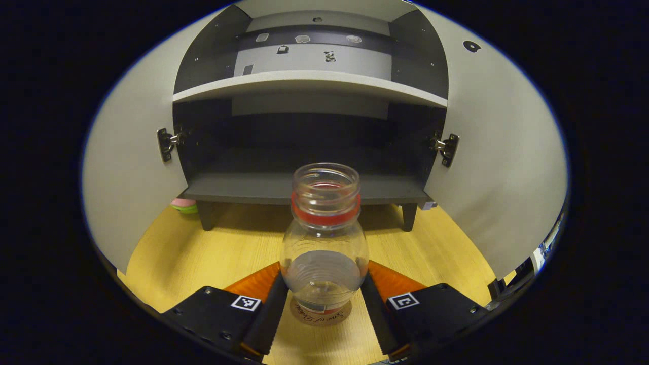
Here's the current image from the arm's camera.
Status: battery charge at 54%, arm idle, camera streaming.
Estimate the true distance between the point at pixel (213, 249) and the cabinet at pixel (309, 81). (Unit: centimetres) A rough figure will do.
38 centimetres
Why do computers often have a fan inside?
A fan moves air through the computer to carry heat away from parts like the processor so they don't overheat.
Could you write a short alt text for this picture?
A gripper holds a clear plastic bottle in front of a dark cabinet with its white doors open.
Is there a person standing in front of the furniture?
No, there's nobody in front of it.
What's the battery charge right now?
The battery charge is at 54%.
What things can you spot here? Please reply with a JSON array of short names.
["clear plastic bottle", "gripper fingers", "black-and-white square markers", "open cabinet", "white cabinet doors", "metal hinges", "light wooden surface"]
